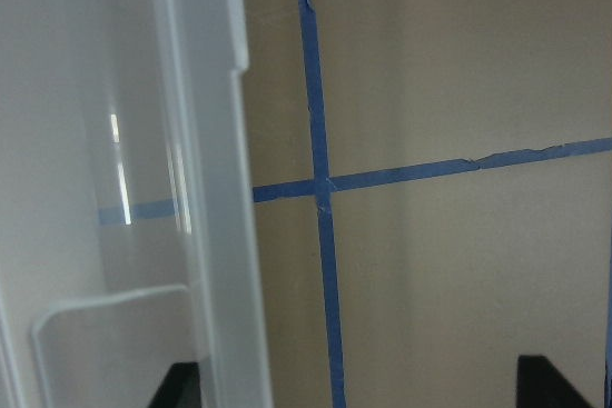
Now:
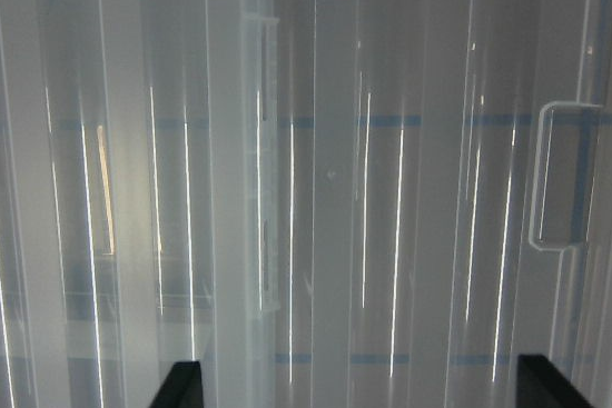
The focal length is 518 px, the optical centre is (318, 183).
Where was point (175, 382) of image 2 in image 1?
on the gripper
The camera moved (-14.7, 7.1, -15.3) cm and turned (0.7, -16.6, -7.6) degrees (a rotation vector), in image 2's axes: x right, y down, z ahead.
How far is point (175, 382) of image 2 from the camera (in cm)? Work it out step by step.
Match in image 1: it moves with the camera, so can't triangulate
Depth by eye ≈ 13.1 cm
